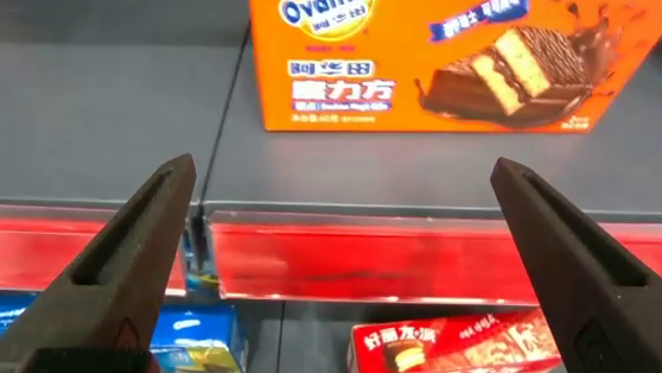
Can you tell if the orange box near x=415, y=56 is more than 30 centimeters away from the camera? No
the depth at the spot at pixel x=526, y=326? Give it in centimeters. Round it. 43
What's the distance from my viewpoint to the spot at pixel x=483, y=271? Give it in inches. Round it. 8
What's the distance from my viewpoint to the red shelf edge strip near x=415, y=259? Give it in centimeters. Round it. 19
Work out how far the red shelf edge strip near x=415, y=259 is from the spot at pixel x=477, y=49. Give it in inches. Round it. 4
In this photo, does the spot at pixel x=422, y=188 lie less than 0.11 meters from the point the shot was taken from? No
